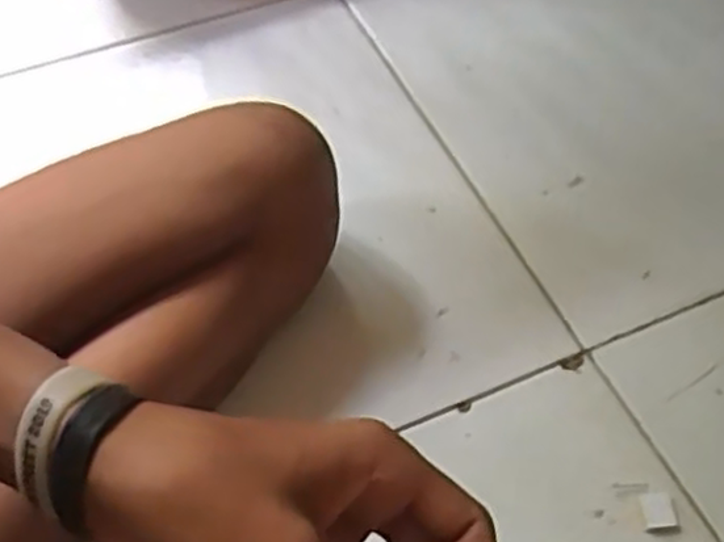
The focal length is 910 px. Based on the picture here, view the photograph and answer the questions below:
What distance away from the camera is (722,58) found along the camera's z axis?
29.88 inches

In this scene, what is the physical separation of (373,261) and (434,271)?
4.3 centimetres

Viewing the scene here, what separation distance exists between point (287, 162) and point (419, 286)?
137mm

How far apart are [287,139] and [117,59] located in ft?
0.77

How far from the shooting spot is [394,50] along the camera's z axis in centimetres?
75.3

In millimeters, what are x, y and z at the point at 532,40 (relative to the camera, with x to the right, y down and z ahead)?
(138, -183, 768)

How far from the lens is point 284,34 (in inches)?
29.57

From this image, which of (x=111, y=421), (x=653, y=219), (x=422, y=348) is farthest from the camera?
(x=653, y=219)

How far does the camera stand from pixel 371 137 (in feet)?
2.30

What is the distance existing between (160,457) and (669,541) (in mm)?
372

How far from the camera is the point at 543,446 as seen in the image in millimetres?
559

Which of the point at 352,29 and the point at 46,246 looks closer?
the point at 46,246

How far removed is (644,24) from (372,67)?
23.0cm

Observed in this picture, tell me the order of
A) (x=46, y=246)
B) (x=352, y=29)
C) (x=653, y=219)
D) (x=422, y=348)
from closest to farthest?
(x=46, y=246), (x=422, y=348), (x=653, y=219), (x=352, y=29)

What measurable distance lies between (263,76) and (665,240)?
0.33 metres

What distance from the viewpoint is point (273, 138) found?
550 millimetres

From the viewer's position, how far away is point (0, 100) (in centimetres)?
71.5

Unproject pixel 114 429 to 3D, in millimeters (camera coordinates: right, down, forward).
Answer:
(-77, 50, 276)

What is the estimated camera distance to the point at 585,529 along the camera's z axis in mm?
530

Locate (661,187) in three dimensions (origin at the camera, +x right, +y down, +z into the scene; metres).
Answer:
(0.220, -0.059, 0.685)

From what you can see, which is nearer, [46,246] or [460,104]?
[46,246]

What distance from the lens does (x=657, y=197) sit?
680 millimetres
